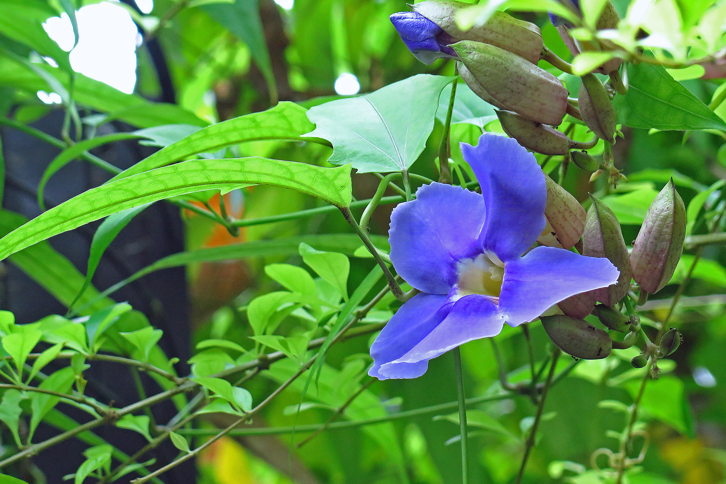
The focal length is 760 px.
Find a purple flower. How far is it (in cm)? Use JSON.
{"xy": [475, 259], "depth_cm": 21.1}
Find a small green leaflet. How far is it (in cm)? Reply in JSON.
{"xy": [381, 123], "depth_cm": 23.8}
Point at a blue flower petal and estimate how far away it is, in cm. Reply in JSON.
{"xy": [508, 194], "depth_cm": 19.6}
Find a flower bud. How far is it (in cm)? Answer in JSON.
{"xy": [512, 82], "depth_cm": 20.2}
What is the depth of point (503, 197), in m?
0.20
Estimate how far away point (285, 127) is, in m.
0.25
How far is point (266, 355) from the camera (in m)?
0.29
